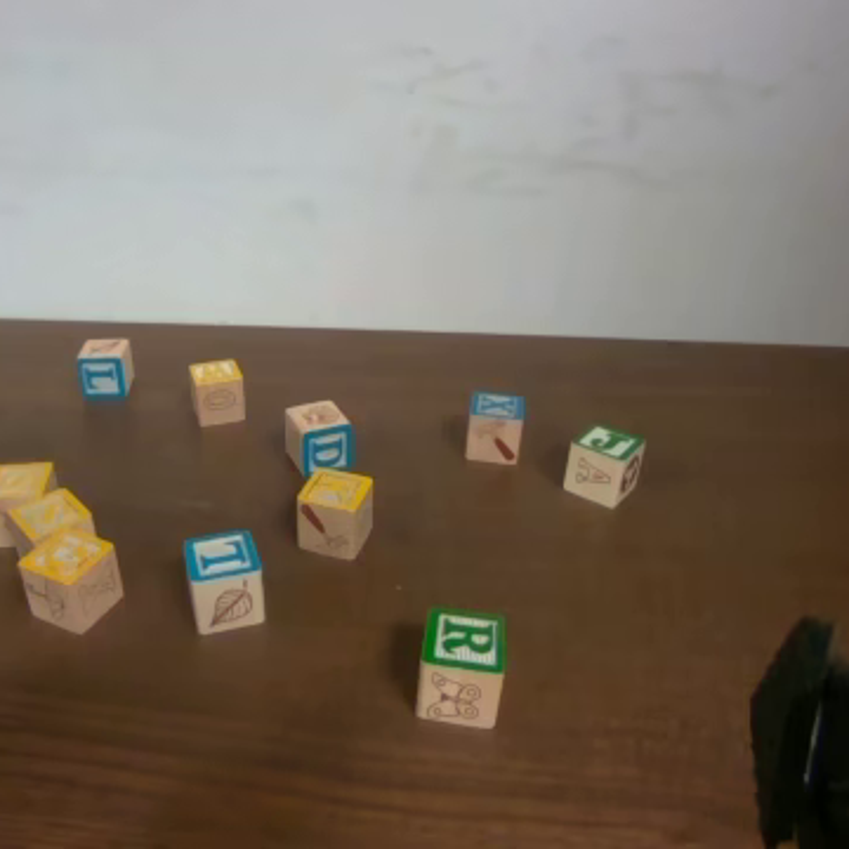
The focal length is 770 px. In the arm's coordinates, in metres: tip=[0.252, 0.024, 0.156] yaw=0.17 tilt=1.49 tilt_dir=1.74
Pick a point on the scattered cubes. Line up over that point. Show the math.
Scattered cubes: pixel (463, 668)
Where the gripper would land: below the picture
Error right in the picture: about 0.048 m
Error up in the picture: about 0.133 m
Picture right, in the arm's axes = (cos(yaw), sin(yaw)) = (cos(0.17), sin(0.17)) = (0.986, 0.169)
Picture up, in the arm's axes = (-sin(yaw), cos(yaw)) = (-0.169, 0.986)
Move = error right * picture right + error up * picture up = 0.048 * (0.986, 0.169) + 0.133 * (-0.169, 0.986) = (0.025, 0.139) m
Goal = tip + move = (0.252, 0.024) + (0.025, 0.139) = (0.277, 0.163) m
Distance to move = sqrt(0.025^2 + 0.139^2) = 0.141 m
Lined up already (within 0.02 m)? 0.141 >= 0.02, so no
